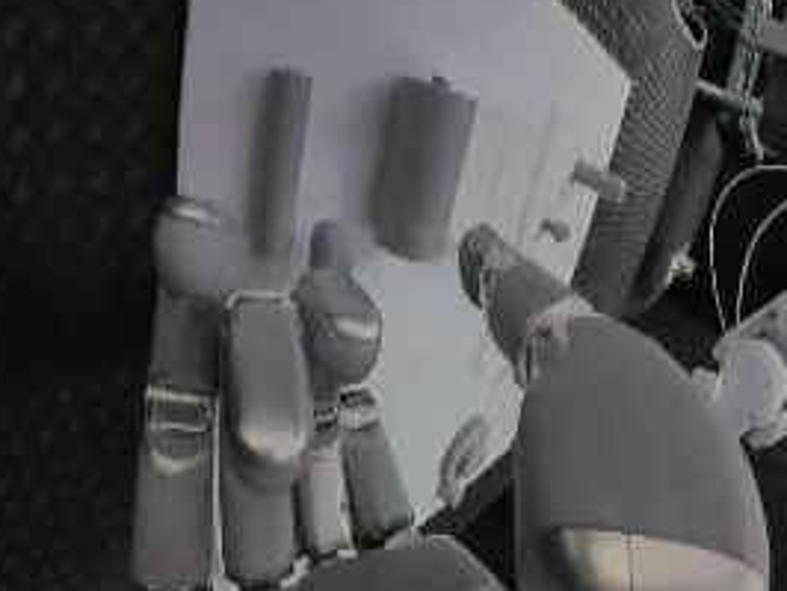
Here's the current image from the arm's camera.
Query: Does the grey cylinder at [430, 122] fit in 0.072 m of space side to side? Yes or no?
Result: yes
